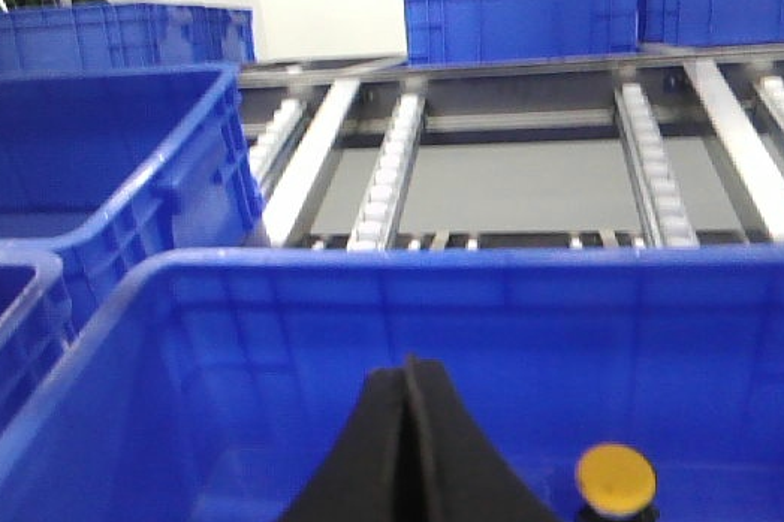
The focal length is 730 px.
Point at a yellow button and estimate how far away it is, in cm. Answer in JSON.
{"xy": [614, 474], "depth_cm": 36.1}
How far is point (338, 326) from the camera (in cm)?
42.2
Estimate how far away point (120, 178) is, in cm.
78.1
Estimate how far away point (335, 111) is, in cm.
93.3
